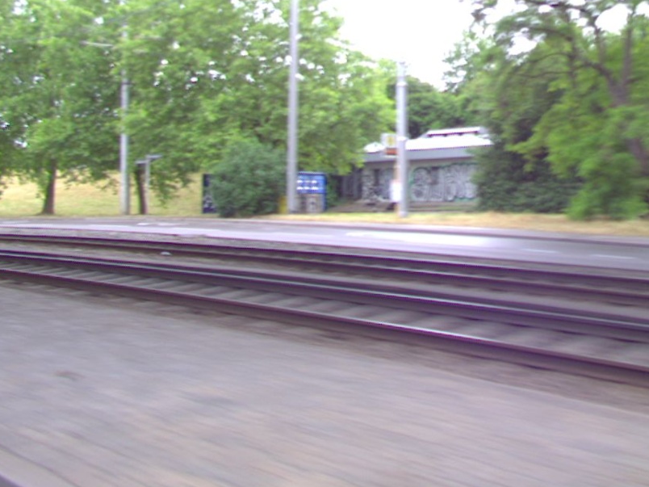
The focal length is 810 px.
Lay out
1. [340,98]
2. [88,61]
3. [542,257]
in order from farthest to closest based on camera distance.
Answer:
[88,61] → [340,98] → [542,257]

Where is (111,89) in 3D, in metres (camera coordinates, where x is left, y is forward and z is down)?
(11.54, 46.07, -8.35)

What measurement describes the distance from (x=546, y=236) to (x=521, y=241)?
823 millimetres

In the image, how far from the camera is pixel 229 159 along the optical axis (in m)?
38.0

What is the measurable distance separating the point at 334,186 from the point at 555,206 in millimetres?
20505

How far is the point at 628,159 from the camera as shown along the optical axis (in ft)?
89.2

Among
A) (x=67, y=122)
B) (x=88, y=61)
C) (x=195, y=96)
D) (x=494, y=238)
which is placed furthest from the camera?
(x=67, y=122)

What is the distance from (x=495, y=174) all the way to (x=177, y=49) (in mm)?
19762

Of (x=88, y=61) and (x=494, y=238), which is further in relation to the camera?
(x=88, y=61)

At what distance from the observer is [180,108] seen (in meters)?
42.7

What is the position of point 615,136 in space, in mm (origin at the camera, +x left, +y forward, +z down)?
(-9802, 25961, -3477)

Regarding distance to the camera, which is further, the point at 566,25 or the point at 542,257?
the point at 566,25

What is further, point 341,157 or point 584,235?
point 341,157

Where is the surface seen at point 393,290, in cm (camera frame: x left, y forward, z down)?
(-96, 1105, 62)

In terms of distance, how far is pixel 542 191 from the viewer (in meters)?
40.6

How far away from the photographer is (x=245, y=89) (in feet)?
131

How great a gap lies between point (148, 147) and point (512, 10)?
69.1ft

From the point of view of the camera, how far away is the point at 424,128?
6062cm

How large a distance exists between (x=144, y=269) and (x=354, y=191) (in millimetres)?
42080

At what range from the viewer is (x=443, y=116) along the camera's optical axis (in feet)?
196

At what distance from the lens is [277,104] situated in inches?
1573

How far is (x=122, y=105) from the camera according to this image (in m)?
45.6

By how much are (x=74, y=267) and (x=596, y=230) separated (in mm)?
15432
